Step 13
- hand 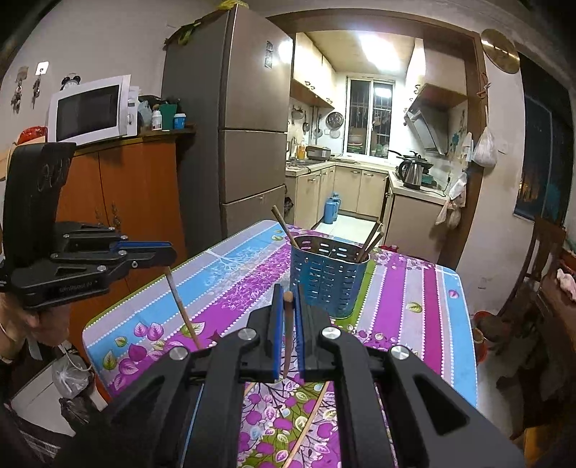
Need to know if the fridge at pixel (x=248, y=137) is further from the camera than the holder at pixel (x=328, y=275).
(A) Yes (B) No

(A)

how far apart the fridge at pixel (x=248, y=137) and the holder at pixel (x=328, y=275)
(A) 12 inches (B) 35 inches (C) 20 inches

(B)

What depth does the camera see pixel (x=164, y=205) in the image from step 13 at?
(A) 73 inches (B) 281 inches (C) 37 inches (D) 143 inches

(C)

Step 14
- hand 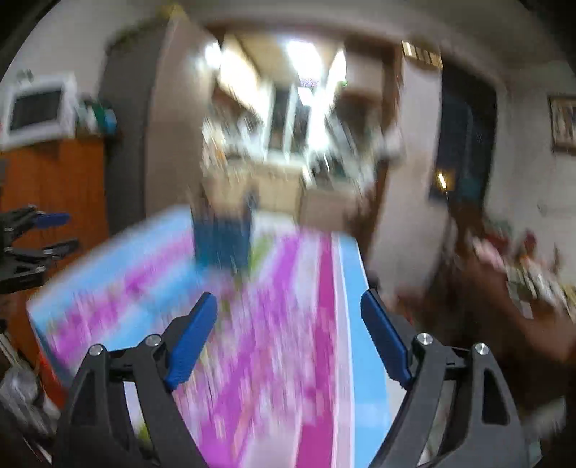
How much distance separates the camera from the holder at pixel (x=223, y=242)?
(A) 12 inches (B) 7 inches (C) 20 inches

(C)

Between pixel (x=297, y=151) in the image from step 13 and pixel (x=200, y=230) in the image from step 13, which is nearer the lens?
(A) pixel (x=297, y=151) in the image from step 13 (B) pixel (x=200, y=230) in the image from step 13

(B)

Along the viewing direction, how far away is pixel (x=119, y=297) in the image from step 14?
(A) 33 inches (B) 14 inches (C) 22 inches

(B)

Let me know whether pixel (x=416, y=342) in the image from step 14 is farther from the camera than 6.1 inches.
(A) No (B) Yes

(A)

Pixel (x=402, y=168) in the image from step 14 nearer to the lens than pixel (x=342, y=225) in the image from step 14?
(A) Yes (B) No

(A)

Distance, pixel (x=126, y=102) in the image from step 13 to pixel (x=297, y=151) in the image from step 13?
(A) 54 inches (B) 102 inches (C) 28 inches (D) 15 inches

(B)

